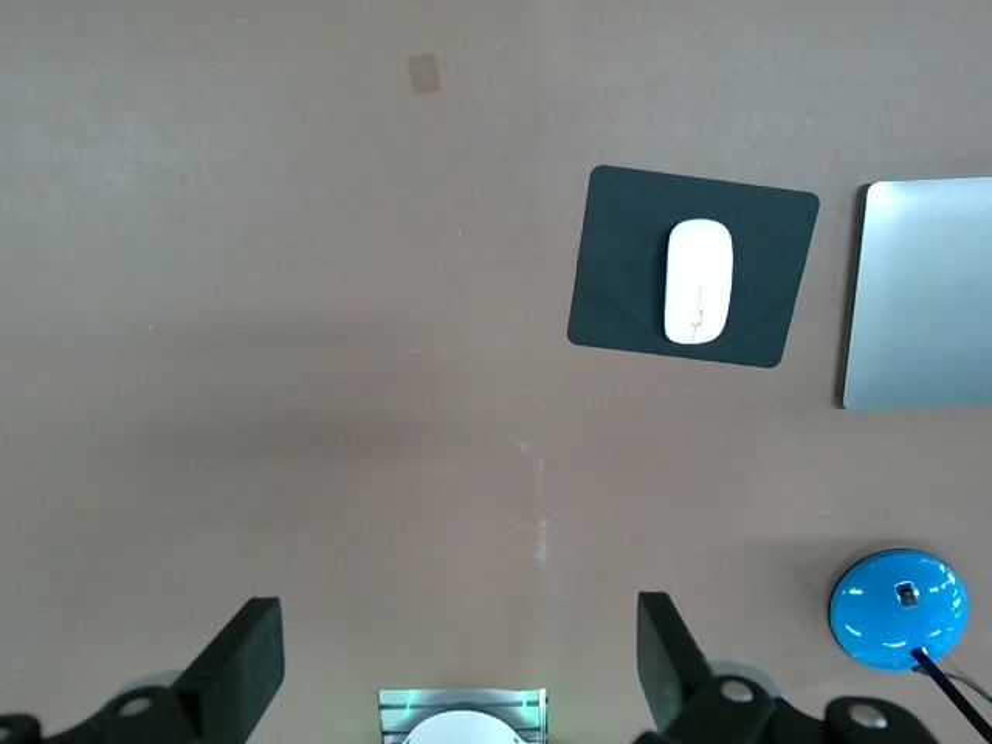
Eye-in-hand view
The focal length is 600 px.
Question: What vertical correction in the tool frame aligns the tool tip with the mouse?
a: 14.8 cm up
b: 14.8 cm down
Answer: a

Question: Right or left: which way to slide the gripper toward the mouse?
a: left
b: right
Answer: b

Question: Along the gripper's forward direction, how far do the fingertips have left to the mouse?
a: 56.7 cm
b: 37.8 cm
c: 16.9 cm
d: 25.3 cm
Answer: b

